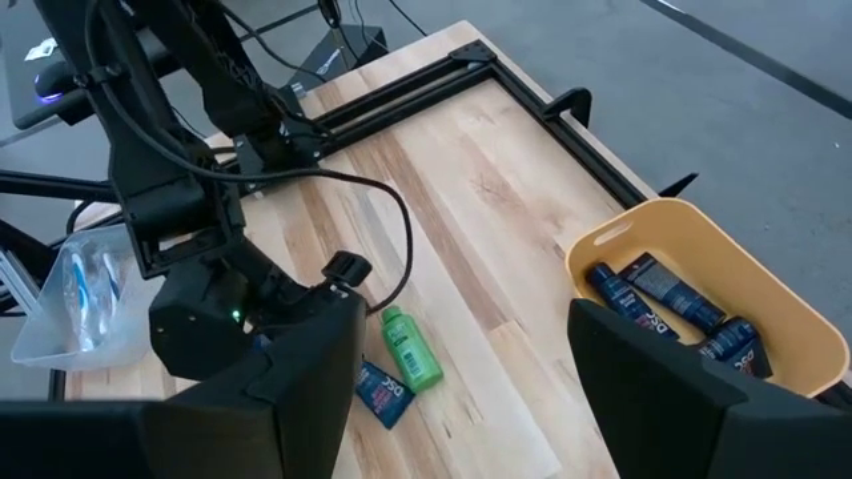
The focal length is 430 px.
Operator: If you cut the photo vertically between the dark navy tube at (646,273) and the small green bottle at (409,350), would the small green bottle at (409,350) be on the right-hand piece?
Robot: No
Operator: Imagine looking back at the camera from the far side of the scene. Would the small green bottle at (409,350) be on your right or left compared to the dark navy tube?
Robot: Right
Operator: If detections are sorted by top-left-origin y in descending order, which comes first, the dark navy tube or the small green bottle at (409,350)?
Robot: The small green bottle
